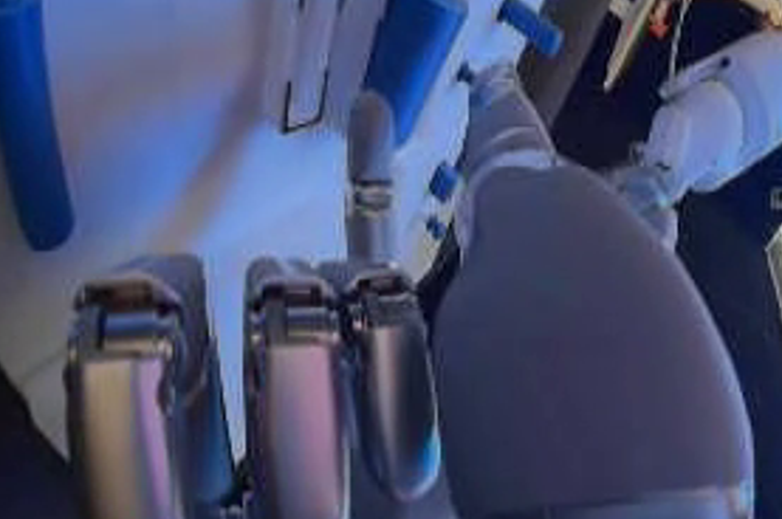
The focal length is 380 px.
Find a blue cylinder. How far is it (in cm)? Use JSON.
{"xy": [413, 40], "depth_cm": 13.6}
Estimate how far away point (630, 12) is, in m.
1.477
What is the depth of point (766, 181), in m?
2.179
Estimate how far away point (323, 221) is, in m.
0.210
